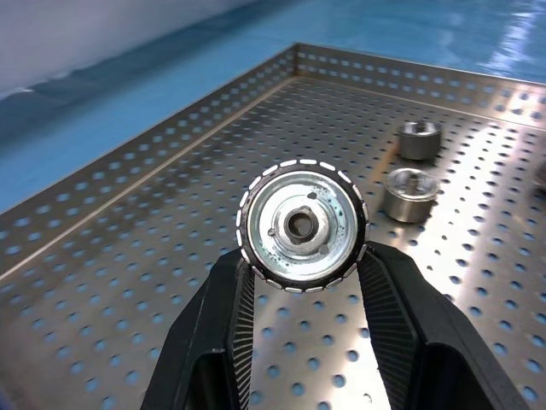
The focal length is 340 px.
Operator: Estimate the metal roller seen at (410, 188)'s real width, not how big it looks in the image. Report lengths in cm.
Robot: 3.5 cm.
